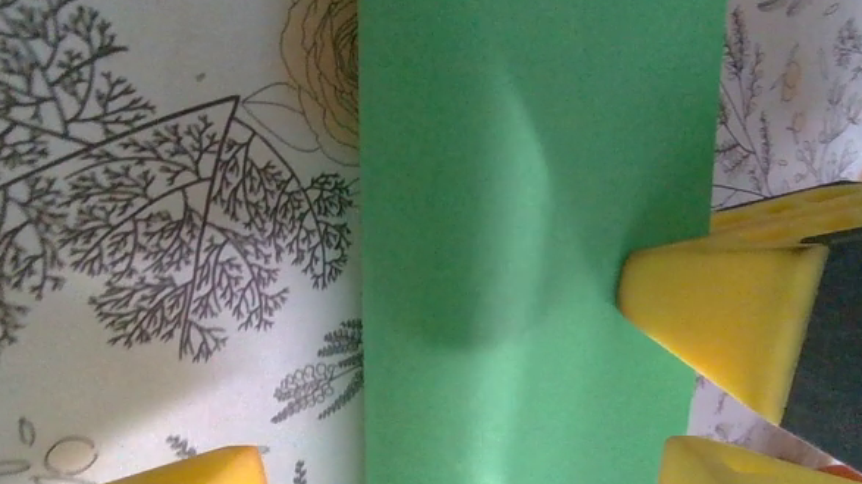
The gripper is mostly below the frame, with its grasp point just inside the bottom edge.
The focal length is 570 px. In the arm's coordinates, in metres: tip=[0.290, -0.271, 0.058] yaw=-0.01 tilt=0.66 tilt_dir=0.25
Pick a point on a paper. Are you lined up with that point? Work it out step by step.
Paper: pixel (535, 172)
Spot straight below the gripper: (361, 385)
Error right in the image ~ 0.030 m
Error up in the image ~ 0.044 m
Image right, in the arm's axes = (cos(yaw), sin(yaw)) = (cos(-0.01), sin(-0.01)) = (1.000, -0.010)
Image up, in the arm's axes = (-sin(yaw), cos(yaw)) = (0.010, 1.000)
Move = error right * image right + error up * image up = 0.030 * (1.000, -0.010) + 0.044 * (0.010, 1.000) = (0.030, 0.044) m
New position = tip + move = (0.290, -0.271) + (0.030, 0.044) = (0.320, -0.227) m
Length of the move = sqrt(0.030**2 + 0.044**2) = 0.053 m
Lined up (within 0.02 m)? 0.053 >= 0.02, so no
